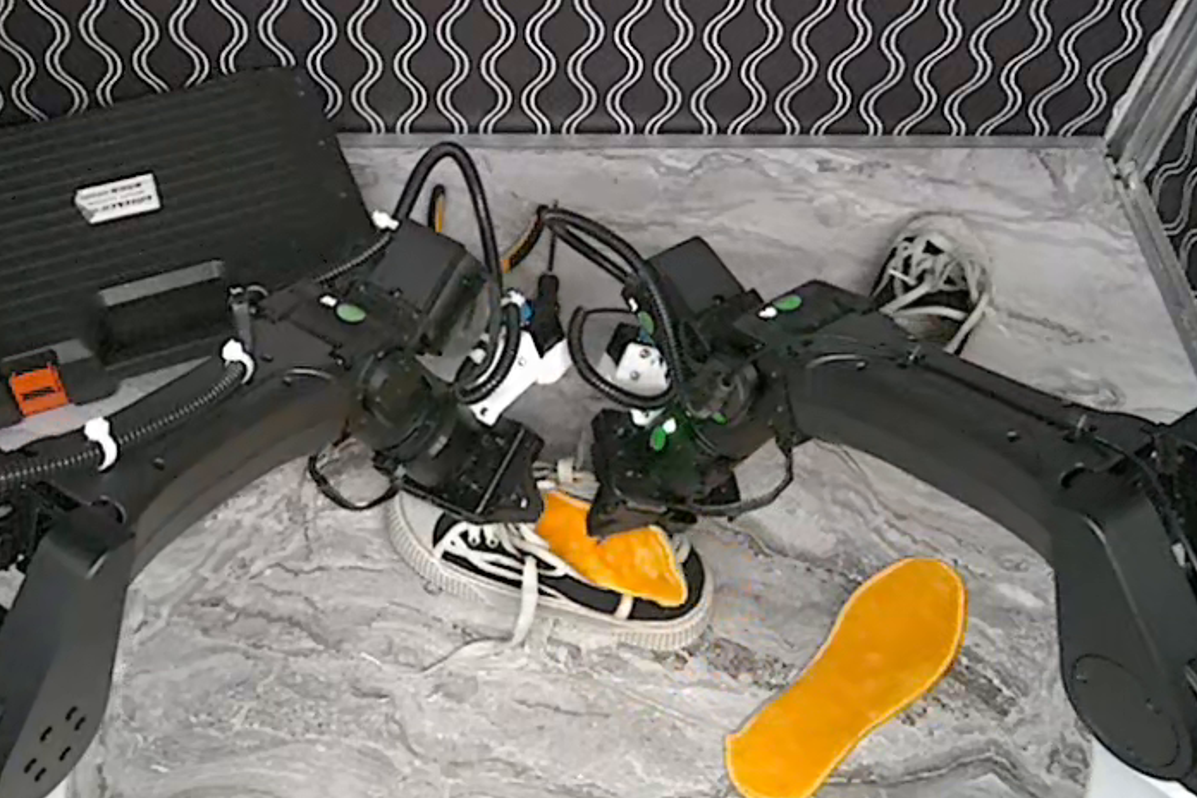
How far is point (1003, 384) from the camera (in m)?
0.600
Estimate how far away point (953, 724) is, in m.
0.882
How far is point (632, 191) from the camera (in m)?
1.200
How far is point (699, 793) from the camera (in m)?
0.857
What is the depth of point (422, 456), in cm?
77.1
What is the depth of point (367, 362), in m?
0.654
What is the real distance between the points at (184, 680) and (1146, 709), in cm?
62.1
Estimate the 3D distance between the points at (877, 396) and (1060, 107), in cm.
76.5
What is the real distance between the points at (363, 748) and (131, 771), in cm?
15.7
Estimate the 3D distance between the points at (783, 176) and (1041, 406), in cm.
65.5
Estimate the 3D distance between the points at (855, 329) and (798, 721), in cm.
34.3
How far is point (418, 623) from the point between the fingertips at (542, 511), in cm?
13.5
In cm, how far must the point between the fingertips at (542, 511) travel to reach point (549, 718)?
14.4
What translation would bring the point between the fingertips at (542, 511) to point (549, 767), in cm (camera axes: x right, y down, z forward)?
0.4, 17.2, -0.6
